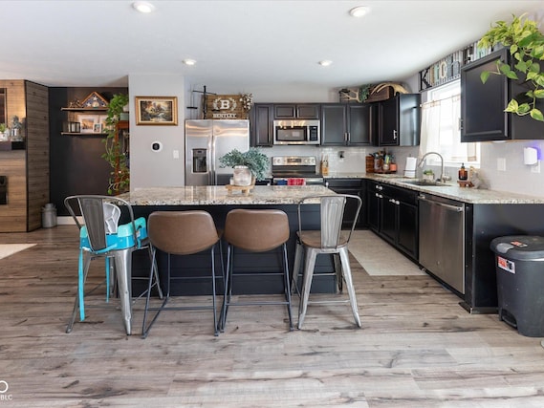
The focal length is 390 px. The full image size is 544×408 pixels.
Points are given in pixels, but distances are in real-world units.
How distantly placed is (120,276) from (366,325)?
1739mm

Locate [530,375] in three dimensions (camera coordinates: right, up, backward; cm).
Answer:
(141, -94, -213)

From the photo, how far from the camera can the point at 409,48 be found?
437 cm

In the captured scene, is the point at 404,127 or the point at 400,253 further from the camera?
the point at 404,127

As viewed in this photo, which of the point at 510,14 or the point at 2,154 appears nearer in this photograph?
the point at 510,14

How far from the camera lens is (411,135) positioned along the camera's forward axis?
5.77 m

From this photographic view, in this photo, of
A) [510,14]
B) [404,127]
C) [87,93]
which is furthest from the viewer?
[87,93]

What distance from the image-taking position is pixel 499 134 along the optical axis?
306cm

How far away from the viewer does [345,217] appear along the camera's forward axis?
251 inches

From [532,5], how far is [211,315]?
3.45 m

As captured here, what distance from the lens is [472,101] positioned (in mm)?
3388

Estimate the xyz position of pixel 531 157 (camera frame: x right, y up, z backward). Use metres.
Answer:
(2.06, 0.37, -3.09)

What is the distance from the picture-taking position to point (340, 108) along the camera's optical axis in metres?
6.56

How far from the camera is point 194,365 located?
2254 mm

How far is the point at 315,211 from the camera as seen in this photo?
3.40 metres

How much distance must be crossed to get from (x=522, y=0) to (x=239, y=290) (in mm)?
3201

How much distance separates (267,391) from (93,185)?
6041 mm

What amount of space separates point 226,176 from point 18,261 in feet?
9.41

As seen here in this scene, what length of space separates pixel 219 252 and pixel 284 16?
2126 mm

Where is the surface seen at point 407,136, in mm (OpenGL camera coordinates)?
(2009, 1004, -5770)

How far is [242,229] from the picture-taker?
2.70 m

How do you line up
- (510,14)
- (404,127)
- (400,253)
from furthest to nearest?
1. (404,127)
2. (400,253)
3. (510,14)
